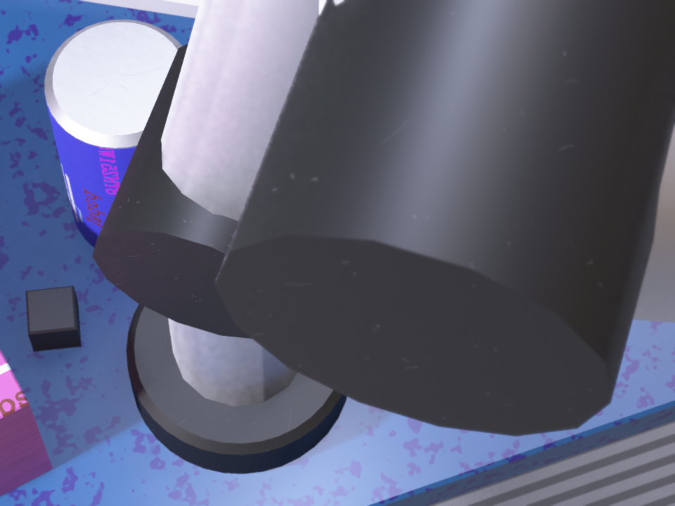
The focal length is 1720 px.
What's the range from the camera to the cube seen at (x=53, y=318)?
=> 81 cm
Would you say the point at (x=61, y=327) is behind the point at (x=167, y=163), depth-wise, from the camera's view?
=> yes
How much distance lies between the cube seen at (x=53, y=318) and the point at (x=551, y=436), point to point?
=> 24 cm
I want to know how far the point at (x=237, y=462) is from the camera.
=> 78 cm
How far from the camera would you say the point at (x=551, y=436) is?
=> 82 cm
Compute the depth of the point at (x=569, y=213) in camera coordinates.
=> 31 cm
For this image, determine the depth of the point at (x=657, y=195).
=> 34 cm
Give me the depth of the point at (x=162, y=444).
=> 81 cm
